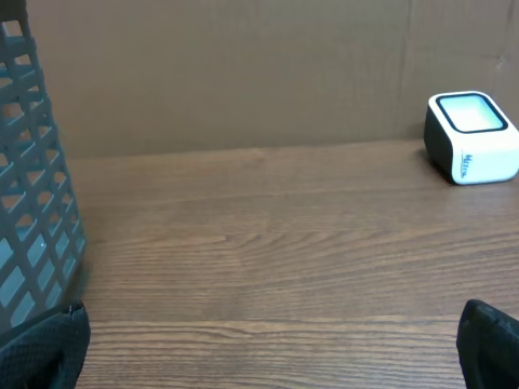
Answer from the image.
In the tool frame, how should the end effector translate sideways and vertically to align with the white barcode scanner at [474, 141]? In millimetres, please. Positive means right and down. (260, 60)
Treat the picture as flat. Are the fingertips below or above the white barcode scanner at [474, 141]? below
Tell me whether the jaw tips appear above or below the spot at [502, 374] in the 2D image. above
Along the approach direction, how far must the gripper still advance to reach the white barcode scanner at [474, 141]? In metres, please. 0.354
